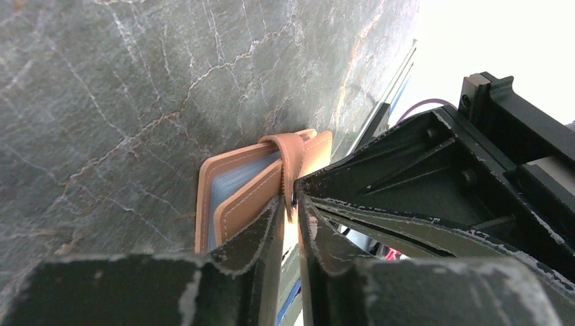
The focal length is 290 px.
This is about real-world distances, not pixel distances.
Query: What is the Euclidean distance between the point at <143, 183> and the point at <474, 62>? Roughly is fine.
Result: Around 59 cm.
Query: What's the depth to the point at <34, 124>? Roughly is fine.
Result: Maybe 7 cm.
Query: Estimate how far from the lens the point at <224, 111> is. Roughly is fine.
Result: The depth is 12 cm.
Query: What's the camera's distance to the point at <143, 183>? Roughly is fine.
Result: Around 10 cm.
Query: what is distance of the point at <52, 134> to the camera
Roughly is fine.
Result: It's roughly 7 cm from the lens.
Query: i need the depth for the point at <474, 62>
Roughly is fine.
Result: 52 cm from the camera.
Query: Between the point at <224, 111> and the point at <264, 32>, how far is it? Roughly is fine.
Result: The distance is about 4 cm.
